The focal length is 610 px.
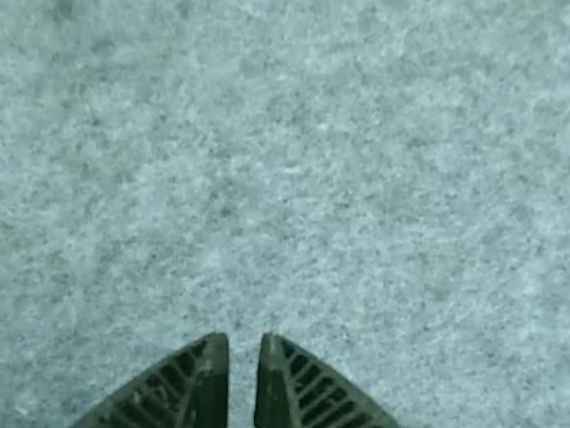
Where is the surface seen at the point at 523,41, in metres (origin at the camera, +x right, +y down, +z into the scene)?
(0.091, -0.066, 0.245)

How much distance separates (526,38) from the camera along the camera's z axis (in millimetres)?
245

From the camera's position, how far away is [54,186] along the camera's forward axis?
218 millimetres

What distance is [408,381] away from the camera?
21.7 cm

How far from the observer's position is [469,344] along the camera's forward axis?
221mm

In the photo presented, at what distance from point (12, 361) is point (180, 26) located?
0.14 metres

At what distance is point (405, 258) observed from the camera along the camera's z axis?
22.5 centimetres

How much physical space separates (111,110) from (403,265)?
121 millimetres

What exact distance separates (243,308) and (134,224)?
5.0cm

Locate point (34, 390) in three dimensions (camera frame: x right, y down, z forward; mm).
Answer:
(-87, 62, 208)

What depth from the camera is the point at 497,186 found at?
0.23 m

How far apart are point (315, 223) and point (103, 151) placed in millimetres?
82

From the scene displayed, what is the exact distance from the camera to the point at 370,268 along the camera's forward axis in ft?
0.73

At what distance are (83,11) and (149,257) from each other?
9.6cm

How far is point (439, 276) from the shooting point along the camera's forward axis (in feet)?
0.74

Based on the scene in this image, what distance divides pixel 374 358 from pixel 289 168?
0.07 m

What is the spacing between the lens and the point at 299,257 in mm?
222

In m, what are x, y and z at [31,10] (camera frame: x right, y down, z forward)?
(-0.095, -0.077, 0.229)
